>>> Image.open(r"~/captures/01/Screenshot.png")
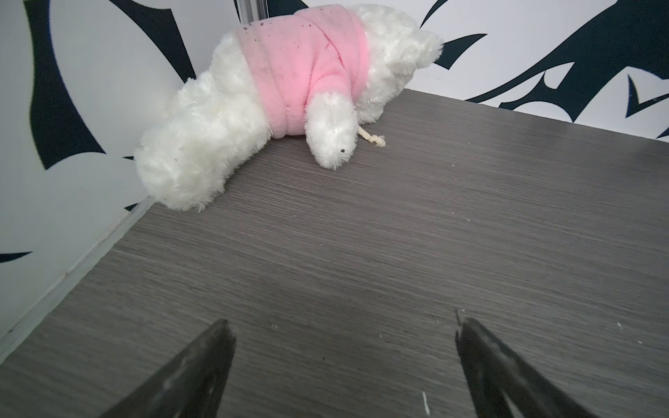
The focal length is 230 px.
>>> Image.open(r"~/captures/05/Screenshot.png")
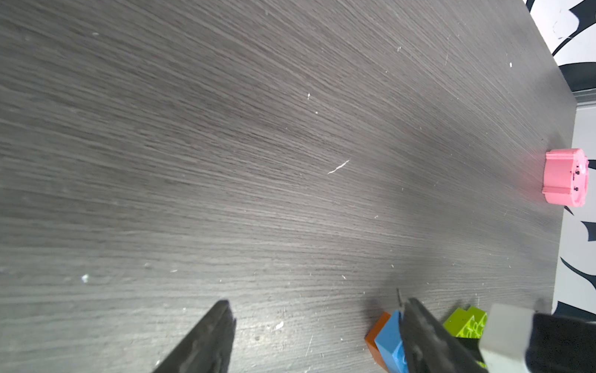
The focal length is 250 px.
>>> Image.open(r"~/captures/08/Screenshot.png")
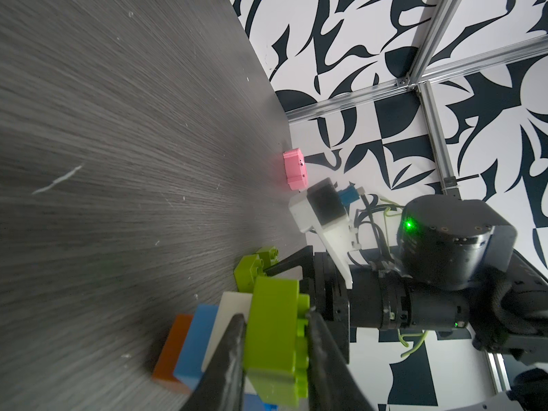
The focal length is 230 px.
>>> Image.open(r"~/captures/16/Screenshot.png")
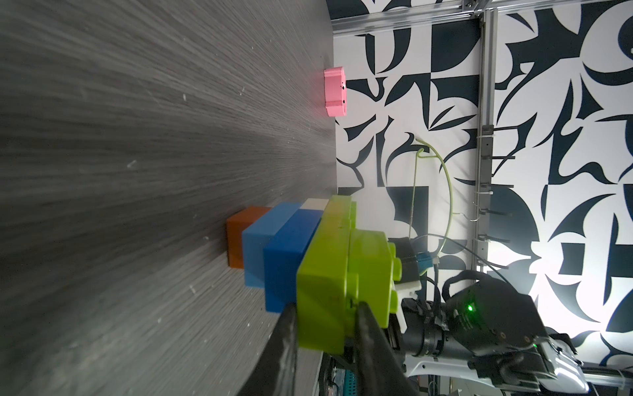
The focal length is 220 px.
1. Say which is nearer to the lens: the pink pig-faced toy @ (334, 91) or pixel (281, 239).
Pixel (281, 239).
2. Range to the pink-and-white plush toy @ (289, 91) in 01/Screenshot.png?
Around 215 mm.
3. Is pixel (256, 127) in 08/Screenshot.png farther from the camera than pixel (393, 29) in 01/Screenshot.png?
Yep.
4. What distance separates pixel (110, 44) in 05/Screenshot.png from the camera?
Around 121 mm.
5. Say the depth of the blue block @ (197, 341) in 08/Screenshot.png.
Around 121 mm.
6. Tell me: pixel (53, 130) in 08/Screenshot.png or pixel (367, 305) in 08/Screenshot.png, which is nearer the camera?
Pixel (53, 130) in 08/Screenshot.png.
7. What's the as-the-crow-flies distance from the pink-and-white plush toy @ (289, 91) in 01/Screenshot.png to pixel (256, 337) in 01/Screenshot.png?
Around 188 mm.
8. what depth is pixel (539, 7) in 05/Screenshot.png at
Around 406 mm.
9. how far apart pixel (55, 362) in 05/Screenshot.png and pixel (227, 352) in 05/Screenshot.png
Around 89 mm.
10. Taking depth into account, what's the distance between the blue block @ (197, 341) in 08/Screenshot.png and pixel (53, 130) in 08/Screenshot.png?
Around 114 mm.
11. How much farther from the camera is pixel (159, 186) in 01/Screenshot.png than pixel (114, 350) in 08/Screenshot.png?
71 mm.
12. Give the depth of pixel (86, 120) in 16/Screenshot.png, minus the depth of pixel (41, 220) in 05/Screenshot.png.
-45 mm.
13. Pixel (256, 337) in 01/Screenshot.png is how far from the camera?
Around 151 mm.
